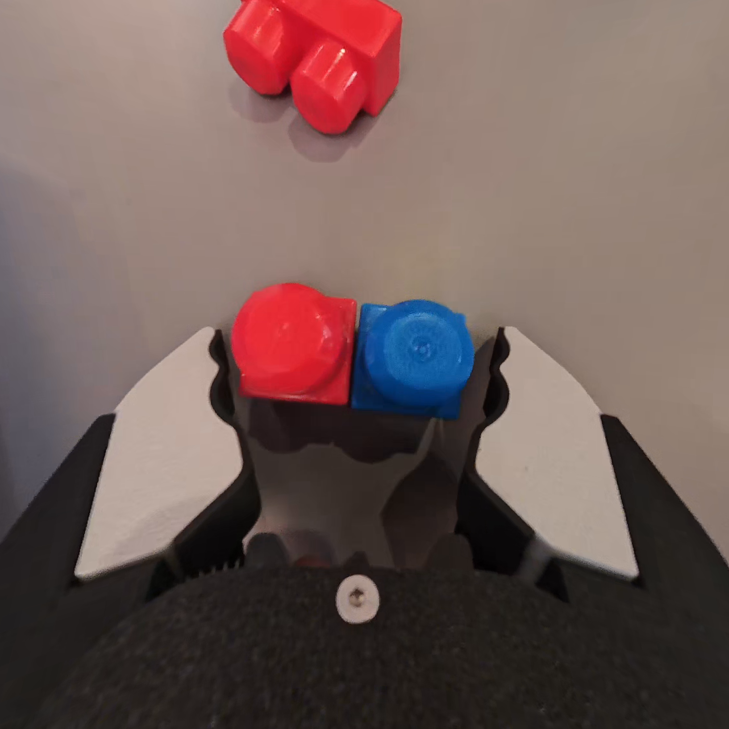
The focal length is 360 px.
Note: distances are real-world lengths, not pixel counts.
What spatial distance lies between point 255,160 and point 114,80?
7.3cm

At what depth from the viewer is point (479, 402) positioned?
0.463 ft

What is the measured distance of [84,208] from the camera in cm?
14.5

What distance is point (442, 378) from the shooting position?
84 millimetres

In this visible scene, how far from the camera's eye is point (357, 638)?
4.7 cm

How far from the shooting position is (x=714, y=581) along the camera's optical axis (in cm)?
5.6

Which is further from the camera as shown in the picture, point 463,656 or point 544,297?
point 544,297

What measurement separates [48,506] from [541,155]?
0.20 metres

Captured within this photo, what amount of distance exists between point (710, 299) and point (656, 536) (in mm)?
138

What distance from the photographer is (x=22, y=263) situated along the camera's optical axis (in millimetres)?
143

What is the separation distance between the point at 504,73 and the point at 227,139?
0.13 m

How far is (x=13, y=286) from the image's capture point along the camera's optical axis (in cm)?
14.2

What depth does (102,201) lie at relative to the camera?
14.6 cm

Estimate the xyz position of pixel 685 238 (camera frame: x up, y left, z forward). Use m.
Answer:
(0.054, -0.135, 0.149)

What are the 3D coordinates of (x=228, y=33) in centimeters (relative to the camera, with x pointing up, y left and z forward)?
(12.4, 5.0, 12.8)

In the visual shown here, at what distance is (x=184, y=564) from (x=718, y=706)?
75mm

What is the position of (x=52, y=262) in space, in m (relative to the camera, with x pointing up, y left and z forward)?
(0.042, 0.126, 0.143)

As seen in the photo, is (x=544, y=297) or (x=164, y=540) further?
(x=544, y=297)

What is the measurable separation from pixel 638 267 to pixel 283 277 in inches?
5.78

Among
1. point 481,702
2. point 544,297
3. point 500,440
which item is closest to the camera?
point 481,702

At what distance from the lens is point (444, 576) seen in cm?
5.3

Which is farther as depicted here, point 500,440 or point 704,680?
point 500,440

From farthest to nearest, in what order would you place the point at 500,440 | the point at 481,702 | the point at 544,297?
the point at 544,297, the point at 500,440, the point at 481,702
